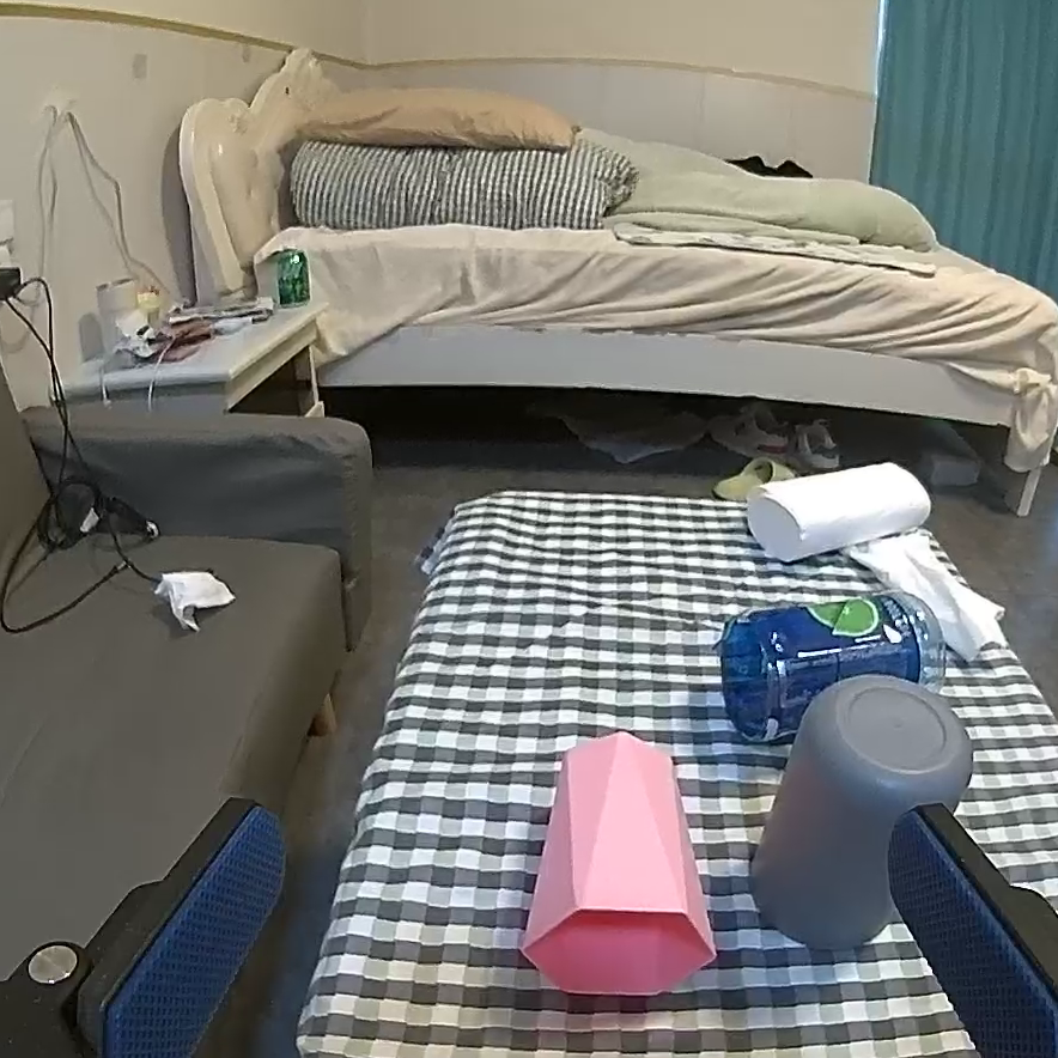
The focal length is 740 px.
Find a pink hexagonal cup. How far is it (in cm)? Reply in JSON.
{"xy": [614, 920], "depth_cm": 23.2}
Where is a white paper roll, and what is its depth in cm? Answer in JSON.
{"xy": [807, 516], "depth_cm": 50.4}
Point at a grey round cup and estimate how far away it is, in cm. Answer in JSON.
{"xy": [881, 748], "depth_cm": 23.6}
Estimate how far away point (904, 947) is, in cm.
27.1
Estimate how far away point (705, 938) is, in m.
0.24
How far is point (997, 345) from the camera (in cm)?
148.8
